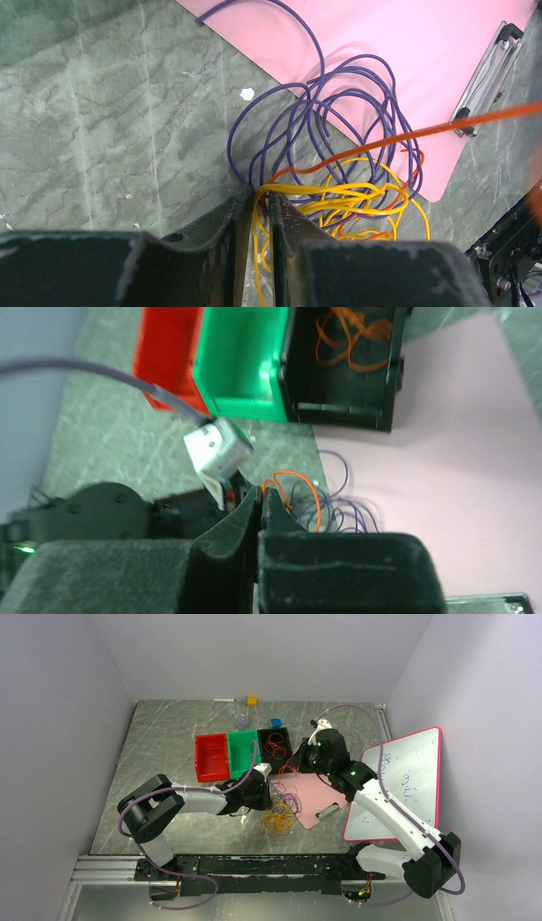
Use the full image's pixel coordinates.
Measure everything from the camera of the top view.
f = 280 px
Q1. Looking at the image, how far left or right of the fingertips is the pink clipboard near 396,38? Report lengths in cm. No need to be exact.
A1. right 9 centimetres

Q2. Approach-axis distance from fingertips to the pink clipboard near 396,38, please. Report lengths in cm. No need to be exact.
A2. 9 centimetres

